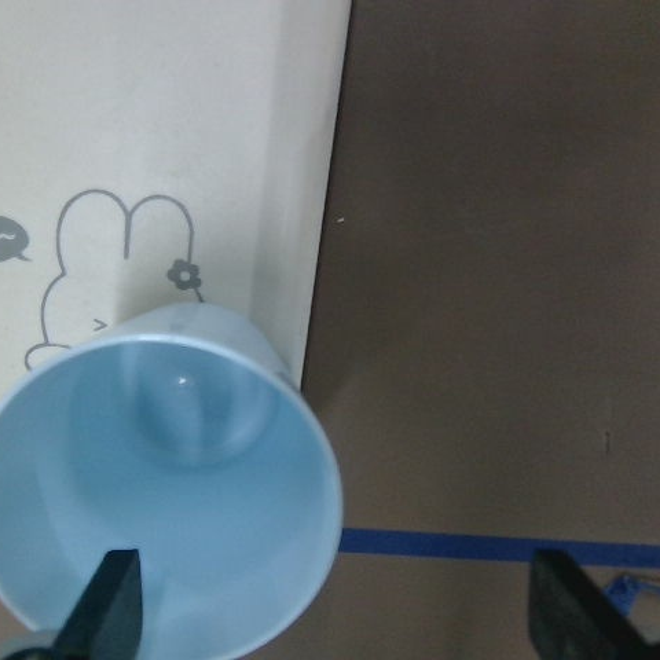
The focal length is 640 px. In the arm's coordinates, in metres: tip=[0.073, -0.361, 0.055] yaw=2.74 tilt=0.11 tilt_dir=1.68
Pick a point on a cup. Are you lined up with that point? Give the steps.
Cup: at (168, 440)
Where the gripper would land: (319, 460)
Offset right in the picture ≈ -0.050 m
Offset up in the picture ≈ 0.011 m
Picture right, in the arm's axes = (cos(yaw), sin(yaw)) = (cos(2.74), sin(2.74)) = (-0.920, 0.391)
Picture up, in the arm's axes = (-sin(yaw), cos(yaw)) = (-0.391, -0.920)
Move = offset right × picture right + offset up × picture up = -0.050 × (-0.920, 0.391) + 0.011 × (-0.391, -0.920) = (0.042, -0.030) m
Target = tip + move = (0.073, -0.361) + (0.042, -0.030) = (0.115, -0.391) m
Length of the move = √(0.042² + (-0.030)²) = 0.052 m
Lined up (within 0.02 m)? 0.052 ≥ 0.02, so no
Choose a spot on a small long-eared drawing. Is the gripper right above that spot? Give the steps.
Small long-eared drawing: at (116, 275)
Where the gripper would land: (319, 460)
Offset right in the picture ≈ -0.064 m
Offset up in the picture ≈ 0.066 m
Picture right, in the arm's axes = (cos(yaw), sin(yaw)) = (cos(2.74), sin(2.74)) = (-0.920, 0.391)
Picture up, in the arm's axes = (-sin(yaw), cos(yaw)) = (-0.391, -0.920)
Move = offset right × picture right + offset up × picture up = -0.064 × (-0.920, 0.391) + 0.066 × (-0.391, -0.920) = (0.033, -0.086) m
Target = tip + move = (0.073, -0.361) + (0.033, -0.086) = (0.106, -0.447) m
Length of the move = √(0.033² + (-0.086)²) = 0.092 m
Lined up (within 0.02 m)? 0.092 ≥ 0.02, so no
